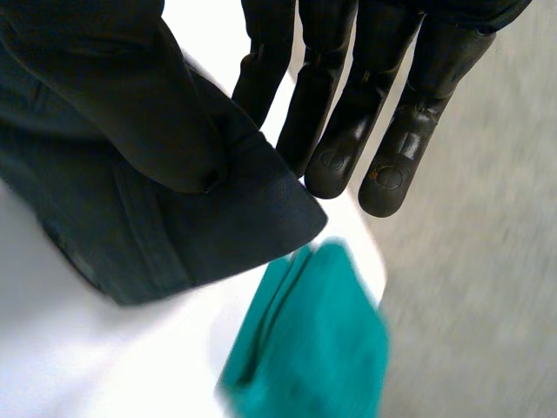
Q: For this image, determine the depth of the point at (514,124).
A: 51.1 centimeters.
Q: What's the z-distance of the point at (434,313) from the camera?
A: 65.8 centimeters.
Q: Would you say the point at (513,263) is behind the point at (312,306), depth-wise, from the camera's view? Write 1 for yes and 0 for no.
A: 1
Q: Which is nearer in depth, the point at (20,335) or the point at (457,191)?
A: The point at (20,335).
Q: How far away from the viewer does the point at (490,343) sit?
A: 63.1 centimeters.
